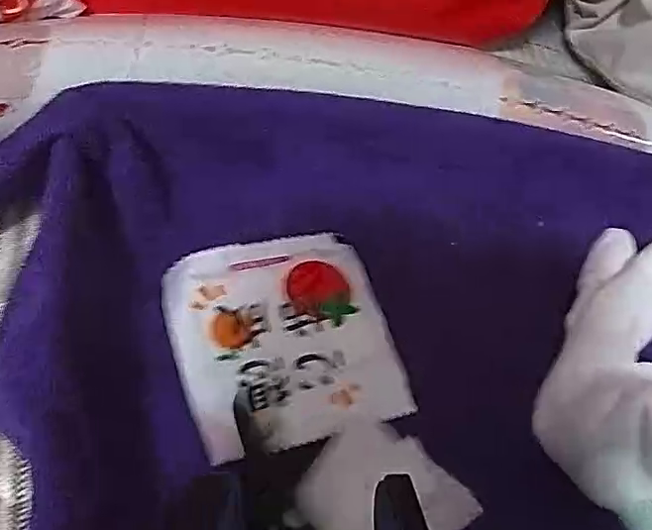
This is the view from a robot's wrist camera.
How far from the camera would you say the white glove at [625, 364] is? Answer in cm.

Roughly 17.8 cm.

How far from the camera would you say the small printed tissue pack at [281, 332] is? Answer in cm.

Roughly 17.1 cm.

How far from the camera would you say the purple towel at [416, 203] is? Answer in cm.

Roughly 21.1 cm.

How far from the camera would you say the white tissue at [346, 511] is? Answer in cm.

Roughly 14.6 cm.

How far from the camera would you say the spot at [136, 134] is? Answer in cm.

Roughly 17.1 cm.

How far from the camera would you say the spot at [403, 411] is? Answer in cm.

Roughly 17.3 cm.

